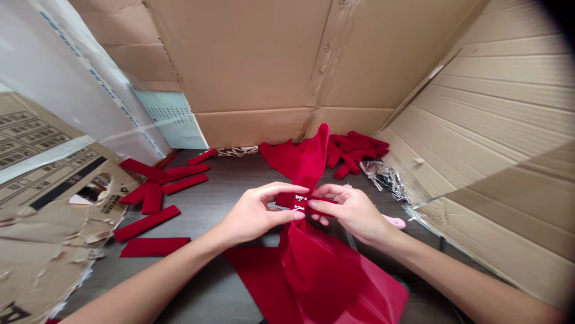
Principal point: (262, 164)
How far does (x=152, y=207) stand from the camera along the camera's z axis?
28.8 cm

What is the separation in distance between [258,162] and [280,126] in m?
0.170

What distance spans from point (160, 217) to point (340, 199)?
333 mm

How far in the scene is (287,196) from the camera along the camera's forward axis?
0.223m

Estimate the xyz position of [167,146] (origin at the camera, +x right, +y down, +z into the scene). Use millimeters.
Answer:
(-339, -85, 517)

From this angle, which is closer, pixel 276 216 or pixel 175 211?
pixel 276 216

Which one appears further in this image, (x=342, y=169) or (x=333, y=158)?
(x=333, y=158)

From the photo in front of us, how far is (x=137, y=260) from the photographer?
222mm

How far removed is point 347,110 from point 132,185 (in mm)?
652

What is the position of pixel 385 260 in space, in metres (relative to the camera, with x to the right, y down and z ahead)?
(0.195, 0.202, 0.230)

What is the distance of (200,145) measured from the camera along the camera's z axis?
508 millimetres

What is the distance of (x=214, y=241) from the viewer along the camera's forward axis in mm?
167

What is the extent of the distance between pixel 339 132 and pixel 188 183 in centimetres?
53.1

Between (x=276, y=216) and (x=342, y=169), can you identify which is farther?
(x=342, y=169)

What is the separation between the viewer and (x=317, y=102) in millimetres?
426

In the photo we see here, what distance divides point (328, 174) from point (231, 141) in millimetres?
339

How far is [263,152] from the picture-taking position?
19.42 inches

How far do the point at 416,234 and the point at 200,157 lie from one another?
0.559m

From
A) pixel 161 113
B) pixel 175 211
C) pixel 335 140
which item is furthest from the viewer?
pixel 335 140

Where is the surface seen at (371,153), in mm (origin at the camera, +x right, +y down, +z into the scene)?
(340, -42, 453)

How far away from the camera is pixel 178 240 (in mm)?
250

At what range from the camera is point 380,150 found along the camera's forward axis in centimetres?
45.2

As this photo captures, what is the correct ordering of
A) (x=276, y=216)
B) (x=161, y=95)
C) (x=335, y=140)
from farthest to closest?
(x=335, y=140) → (x=161, y=95) → (x=276, y=216)
